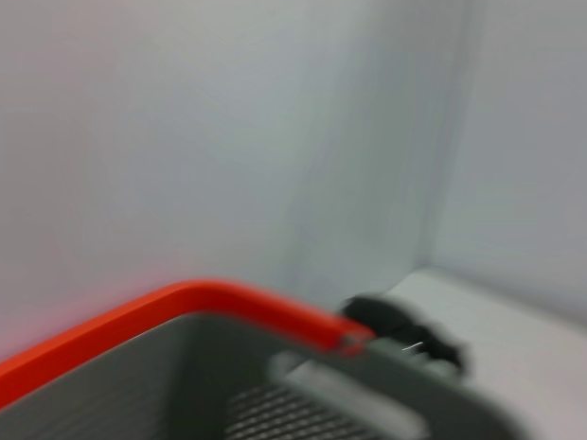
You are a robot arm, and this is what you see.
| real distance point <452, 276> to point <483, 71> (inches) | 12.2 |
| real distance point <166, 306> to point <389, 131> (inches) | 14.5 |
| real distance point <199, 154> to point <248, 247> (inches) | 4.6 |
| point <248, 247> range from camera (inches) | 19.4 |
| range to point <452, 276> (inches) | 35.5 |
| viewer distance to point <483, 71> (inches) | 31.5 |
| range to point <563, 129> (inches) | 30.5 |
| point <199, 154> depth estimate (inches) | 15.8 |
